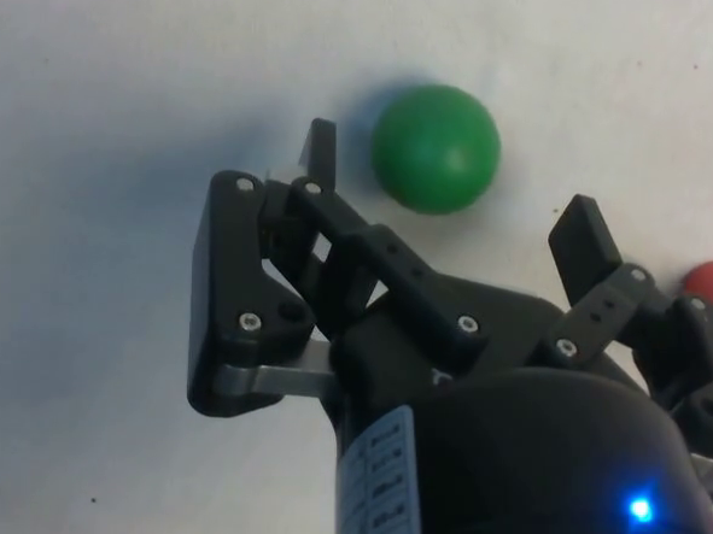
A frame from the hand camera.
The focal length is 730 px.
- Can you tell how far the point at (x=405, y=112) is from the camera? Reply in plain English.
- 24.5 cm.
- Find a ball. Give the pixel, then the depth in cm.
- (x=437, y=147), 23.8 cm
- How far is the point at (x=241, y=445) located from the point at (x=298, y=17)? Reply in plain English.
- Estimated: 22.8 cm.
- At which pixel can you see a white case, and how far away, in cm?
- I can't find the white case in this picture.
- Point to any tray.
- This photo doesn't show any tray.
